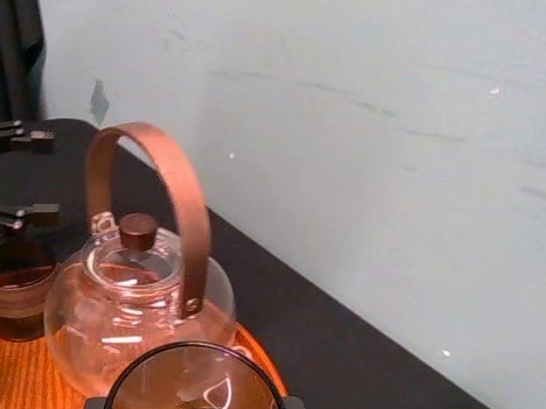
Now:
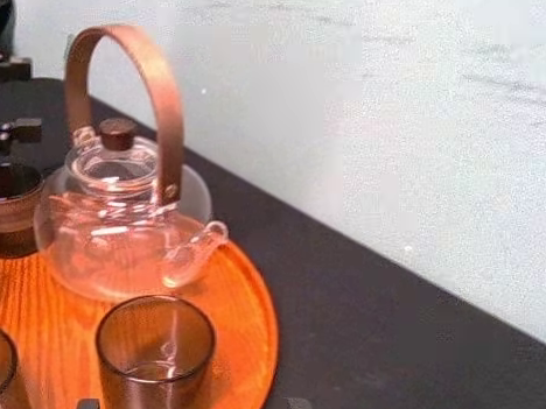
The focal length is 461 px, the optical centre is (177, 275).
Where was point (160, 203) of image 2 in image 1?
[180, 315]
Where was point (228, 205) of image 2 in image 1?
[250, 286]
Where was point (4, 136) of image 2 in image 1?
[18, 224]
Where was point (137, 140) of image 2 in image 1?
[158, 234]
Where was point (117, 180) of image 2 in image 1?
[134, 283]
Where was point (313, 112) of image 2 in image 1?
[348, 196]
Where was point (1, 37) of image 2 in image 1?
[30, 73]
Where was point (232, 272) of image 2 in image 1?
hidden
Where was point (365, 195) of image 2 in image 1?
[401, 290]
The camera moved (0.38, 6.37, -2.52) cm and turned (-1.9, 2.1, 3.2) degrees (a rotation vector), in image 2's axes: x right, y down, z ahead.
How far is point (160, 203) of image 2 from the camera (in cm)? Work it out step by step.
In image 1: (180, 315)
Lens distortion: small
With the camera's turn undone = (180, 315) rotated by (1.9, -2.1, -3.2) degrees = (165, 300)
Shift in y = 300 - 203 = 97 px
Pixels from centre = 300 - 275 = 25 px
Depth = (focal length · move down - pixels from centre · move ahead) / shift = (461 · 6.37 - 25 · (-2.52)) / 97 = (2936.57 - (-63)) / 97 = 2999.57 / 97 = 30.9 cm
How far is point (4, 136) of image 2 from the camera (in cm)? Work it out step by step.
In image 1: (18, 224)
Lens distortion: small
With the camera's turn undone = (18, 224) rotated by (1.9, -2.1, -3.2) degrees = (-5, 217)
Shift in y = 217 - 136 = 81 px
Pixels from centre = 217 - 275 = -58 px
Depth = (focal length · move down - pixels from centre · move ahead) / shift = (461 · 6.37 - (-58) · (-2.52)) / 81 = (2936.57 - 146.16) / 81 = 2790.41 / 81 = 34.4 cm
